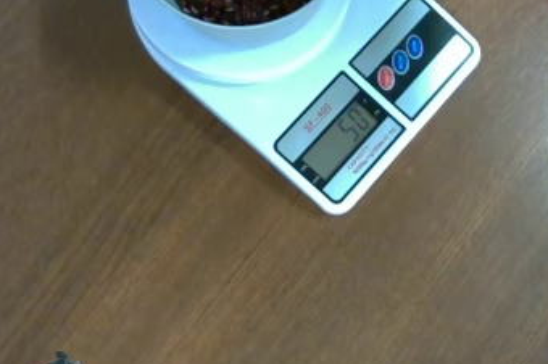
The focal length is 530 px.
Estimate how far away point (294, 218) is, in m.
0.34
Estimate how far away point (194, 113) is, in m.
0.35
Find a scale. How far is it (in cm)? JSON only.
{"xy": [327, 97], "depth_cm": 33.2}
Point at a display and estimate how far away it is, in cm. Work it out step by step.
Position in the image: (353, 126)
Endpoints: (313, 170), (366, 112)
Size in pixels = sqrt((366 - 313)^2 + (170 - 112)^2) = 79 px
Real size ≈ 5.1 cm
Depth = focal length * real size / size in pixels = 530 * 5.1 / 79 = 34.2 cm
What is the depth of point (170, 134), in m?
0.35
